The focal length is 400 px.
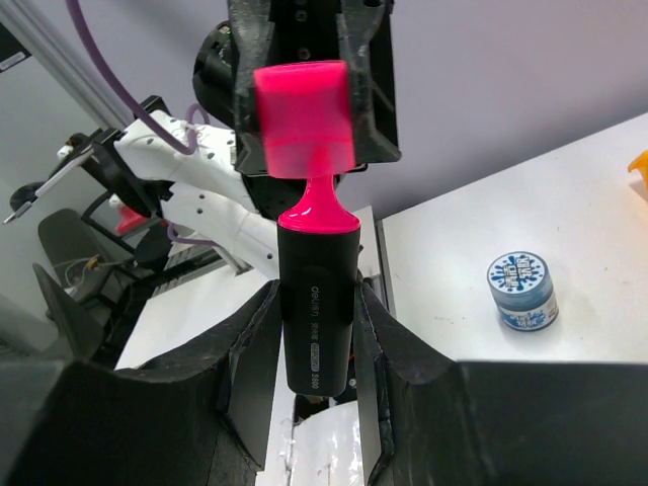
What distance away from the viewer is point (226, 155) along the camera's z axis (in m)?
0.354

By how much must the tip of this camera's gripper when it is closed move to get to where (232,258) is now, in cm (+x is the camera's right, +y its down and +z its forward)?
(-20.7, 2.0, 69.4)

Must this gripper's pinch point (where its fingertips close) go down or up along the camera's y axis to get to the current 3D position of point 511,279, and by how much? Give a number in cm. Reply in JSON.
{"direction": "down", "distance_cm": 2.5}

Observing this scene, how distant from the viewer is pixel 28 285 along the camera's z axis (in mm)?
2419

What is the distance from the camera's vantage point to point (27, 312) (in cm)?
237.5

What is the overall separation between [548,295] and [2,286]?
286.4cm

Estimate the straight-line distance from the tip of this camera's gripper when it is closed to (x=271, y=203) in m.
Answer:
0.199

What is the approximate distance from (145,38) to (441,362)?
0.678 m

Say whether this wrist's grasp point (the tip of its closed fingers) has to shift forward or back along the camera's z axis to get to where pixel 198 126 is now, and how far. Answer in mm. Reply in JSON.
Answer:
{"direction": "forward", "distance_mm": 247}

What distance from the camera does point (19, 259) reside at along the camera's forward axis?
2404 millimetres

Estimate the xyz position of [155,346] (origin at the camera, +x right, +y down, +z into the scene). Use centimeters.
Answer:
(-36.3, 21.8, 80.9)

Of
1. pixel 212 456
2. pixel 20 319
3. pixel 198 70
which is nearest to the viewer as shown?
pixel 212 456

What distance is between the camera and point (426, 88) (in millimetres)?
643

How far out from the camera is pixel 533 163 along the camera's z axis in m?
0.659

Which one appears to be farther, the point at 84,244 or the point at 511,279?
the point at 84,244

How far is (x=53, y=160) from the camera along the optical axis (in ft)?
7.608

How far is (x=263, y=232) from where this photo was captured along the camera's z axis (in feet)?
1.548

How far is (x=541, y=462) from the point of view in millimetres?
29

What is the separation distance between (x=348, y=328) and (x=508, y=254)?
1.223ft

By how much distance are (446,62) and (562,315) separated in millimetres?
410

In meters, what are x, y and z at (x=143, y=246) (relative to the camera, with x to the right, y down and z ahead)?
(-0.849, 0.029, 1.772)

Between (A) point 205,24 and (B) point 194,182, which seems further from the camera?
(A) point 205,24

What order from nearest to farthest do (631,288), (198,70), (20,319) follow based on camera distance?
(198,70), (631,288), (20,319)

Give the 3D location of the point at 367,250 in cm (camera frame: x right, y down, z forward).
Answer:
(5.9, 1.8, 69.2)

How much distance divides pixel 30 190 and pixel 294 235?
2.754 feet

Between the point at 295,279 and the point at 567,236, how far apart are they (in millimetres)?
508

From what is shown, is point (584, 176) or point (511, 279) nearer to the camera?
point (511, 279)
